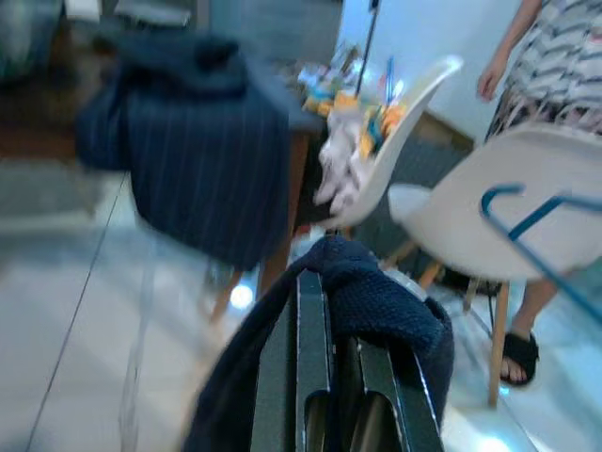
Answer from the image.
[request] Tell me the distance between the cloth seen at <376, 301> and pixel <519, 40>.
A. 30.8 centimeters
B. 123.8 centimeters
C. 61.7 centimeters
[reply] B
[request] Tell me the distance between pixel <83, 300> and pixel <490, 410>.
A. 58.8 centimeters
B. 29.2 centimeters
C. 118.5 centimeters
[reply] C
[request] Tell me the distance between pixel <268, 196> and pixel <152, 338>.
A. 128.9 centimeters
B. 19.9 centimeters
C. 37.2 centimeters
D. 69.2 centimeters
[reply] D
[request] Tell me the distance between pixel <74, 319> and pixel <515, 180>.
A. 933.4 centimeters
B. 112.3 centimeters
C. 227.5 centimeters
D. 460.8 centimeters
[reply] B
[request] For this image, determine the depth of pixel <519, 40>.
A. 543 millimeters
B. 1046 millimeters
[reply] B
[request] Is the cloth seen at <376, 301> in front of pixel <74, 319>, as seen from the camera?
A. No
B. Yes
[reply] B
